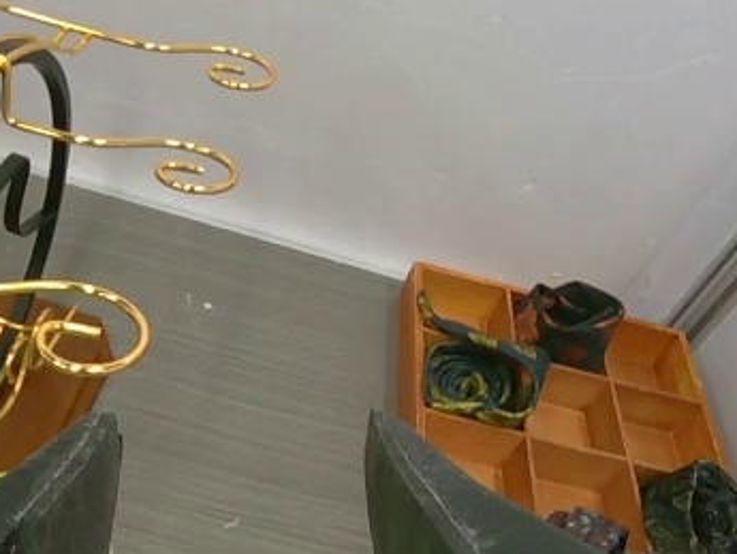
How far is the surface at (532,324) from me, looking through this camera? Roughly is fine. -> 28 inches
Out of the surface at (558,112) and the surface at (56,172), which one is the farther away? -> The surface at (558,112)
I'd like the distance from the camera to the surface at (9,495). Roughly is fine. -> 4 inches
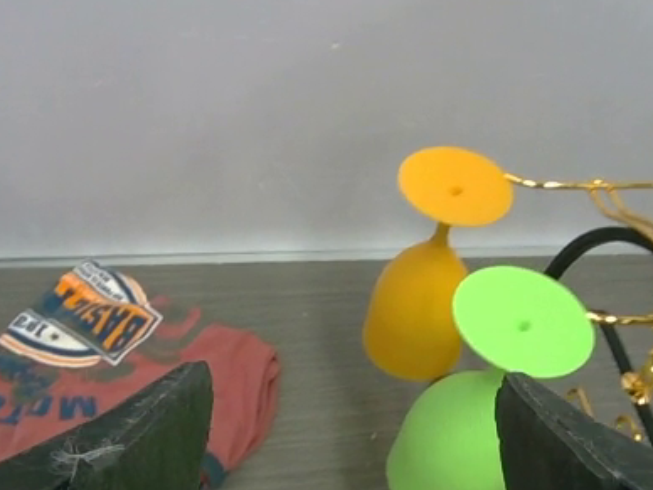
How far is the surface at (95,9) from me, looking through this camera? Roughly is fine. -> 20 inches
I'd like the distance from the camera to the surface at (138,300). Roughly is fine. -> 25 inches
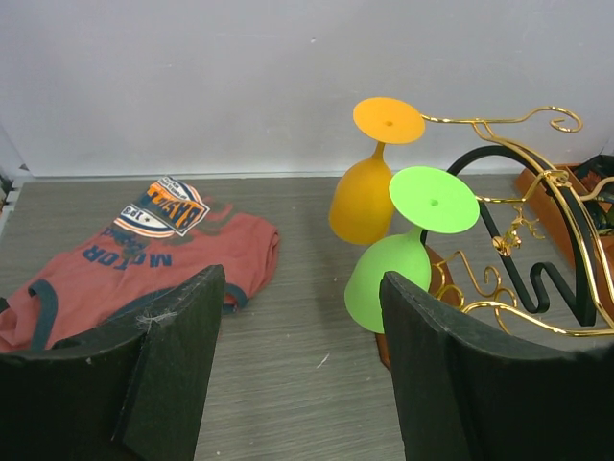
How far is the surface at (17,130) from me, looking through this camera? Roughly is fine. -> 21 inches
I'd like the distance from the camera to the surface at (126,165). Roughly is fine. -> 25 inches
